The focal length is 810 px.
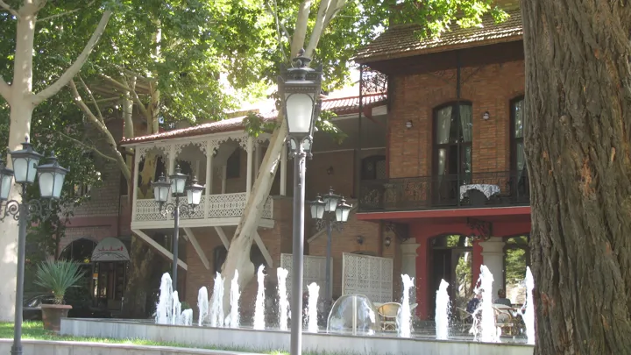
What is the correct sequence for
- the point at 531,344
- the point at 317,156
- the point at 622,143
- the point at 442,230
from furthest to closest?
the point at 317,156 → the point at 442,230 → the point at 531,344 → the point at 622,143

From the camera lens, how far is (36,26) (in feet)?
78.2

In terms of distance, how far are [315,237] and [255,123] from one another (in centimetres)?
523

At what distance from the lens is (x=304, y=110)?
816cm

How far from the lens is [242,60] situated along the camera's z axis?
93.0 feet

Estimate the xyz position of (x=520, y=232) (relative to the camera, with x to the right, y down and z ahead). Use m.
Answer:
(5.28, 1.42, 20.92)

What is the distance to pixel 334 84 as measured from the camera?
2644cm

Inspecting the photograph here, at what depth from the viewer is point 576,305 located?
3.98 m

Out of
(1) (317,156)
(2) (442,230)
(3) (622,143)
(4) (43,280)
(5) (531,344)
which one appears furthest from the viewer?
(1) (317,156)

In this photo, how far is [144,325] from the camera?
15.8 metres

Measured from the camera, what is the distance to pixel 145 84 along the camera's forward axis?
97.8 feet

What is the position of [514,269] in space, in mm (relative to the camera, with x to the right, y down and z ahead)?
(5264, 2429, 21406)

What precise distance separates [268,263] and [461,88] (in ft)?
26.0

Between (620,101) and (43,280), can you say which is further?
(43,280)

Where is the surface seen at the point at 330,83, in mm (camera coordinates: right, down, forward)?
(479, -2928, 25312)

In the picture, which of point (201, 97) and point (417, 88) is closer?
point (417, 88)

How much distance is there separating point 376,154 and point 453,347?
49.2 ft

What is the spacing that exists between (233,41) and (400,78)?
4853mm

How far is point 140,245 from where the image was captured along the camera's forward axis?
1145 inches

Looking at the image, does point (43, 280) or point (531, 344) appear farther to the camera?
point (43, 280)

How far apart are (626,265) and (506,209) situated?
15.8m

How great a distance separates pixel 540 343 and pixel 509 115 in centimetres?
1756

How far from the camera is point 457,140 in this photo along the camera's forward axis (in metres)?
21.5
